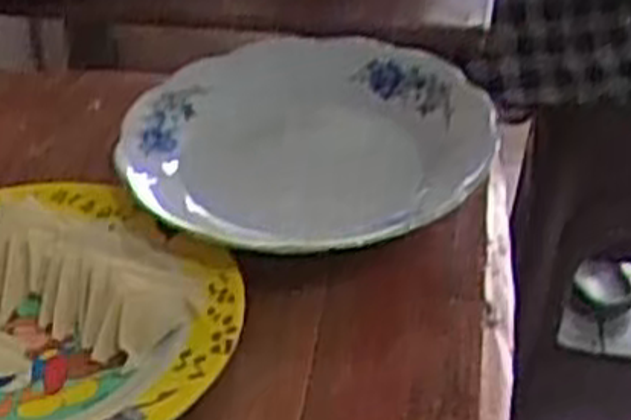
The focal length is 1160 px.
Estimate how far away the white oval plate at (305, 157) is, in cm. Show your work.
Edges: (113, 150), (497, 150)
True size ~ 22.3 cm
Apparent size = 497 - 113 = 384 px
Depth = focal length * true size / apparent size = 1160 * 22.3 / 384 = 67.4 cm
